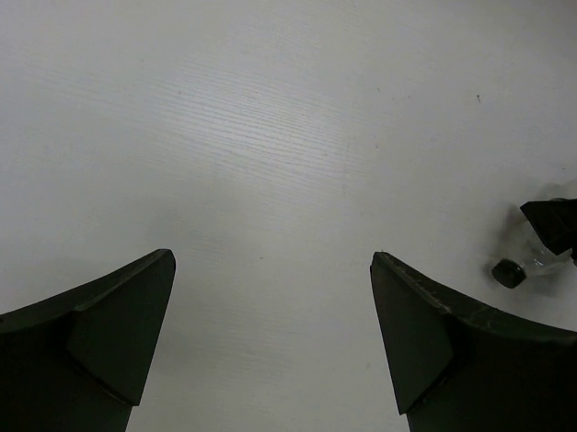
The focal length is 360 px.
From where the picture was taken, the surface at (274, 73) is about 0.352 m away.
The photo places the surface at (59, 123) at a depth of 0.309 m.
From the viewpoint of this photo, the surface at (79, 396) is 0.083 m away.
